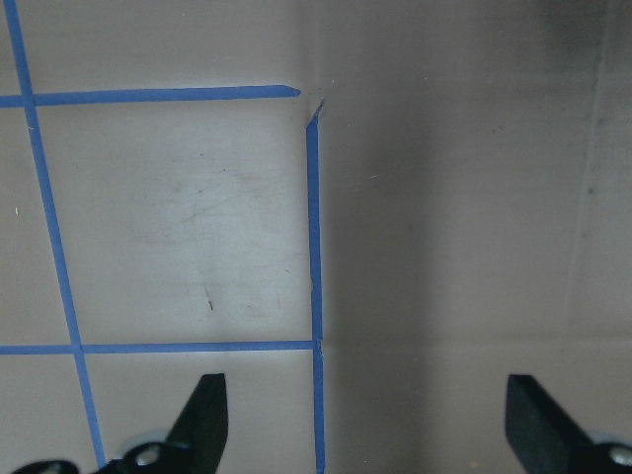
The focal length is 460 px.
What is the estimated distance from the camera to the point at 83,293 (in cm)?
44.0

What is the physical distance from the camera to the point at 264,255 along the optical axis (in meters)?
0.427

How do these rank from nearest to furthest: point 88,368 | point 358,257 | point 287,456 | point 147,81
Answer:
point 147,81
point 358,257
point 88,368
point 287,456

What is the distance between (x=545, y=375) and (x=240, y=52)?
41.9cm

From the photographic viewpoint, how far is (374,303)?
17.35 inches

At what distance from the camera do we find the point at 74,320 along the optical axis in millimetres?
449

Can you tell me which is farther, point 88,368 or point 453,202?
point 88,368

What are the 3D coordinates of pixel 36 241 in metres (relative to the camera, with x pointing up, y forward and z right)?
(-0.005, 0.424, -0.265)

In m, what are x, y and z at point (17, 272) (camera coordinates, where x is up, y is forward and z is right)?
(-0.034, 0.433, -0.289)

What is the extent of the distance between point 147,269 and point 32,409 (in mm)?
213

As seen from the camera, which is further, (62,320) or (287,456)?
(287,456)

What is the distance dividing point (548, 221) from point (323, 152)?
211mm

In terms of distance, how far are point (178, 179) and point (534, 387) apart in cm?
35.1

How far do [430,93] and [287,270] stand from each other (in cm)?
19.9

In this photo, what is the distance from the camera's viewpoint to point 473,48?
37.1cm

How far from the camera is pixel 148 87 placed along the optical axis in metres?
0.382

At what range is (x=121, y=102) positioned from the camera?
386mm

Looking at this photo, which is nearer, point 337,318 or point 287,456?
point 337,318

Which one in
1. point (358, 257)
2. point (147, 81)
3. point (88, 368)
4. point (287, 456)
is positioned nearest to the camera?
point (147, 81)

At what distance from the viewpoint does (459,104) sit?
1.261 ft

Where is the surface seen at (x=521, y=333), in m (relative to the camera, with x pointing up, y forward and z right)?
(-0.095, 0.448, 0.192)

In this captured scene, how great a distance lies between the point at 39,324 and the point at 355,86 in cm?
37.5

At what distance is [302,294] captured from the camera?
1.438 feet
